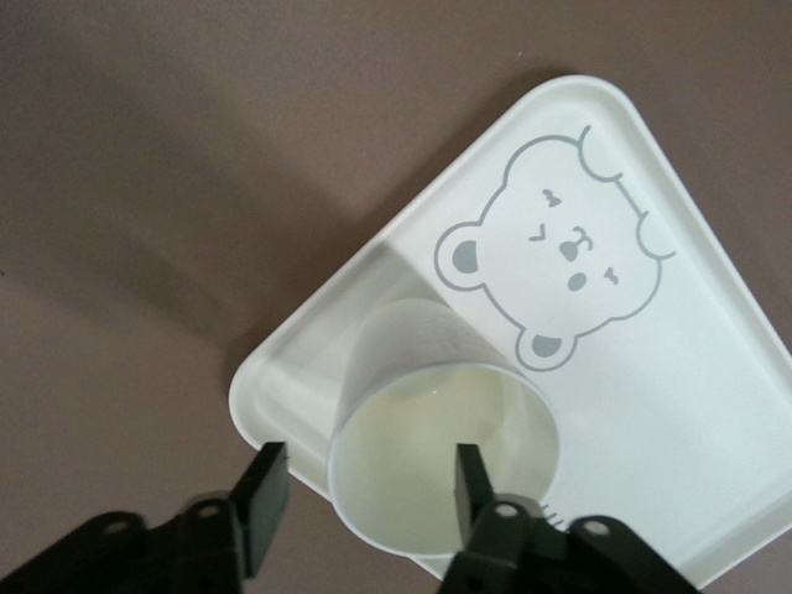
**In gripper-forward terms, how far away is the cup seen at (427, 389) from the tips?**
66 mm more.

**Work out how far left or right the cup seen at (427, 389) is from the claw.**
Approximately 23 mm right.

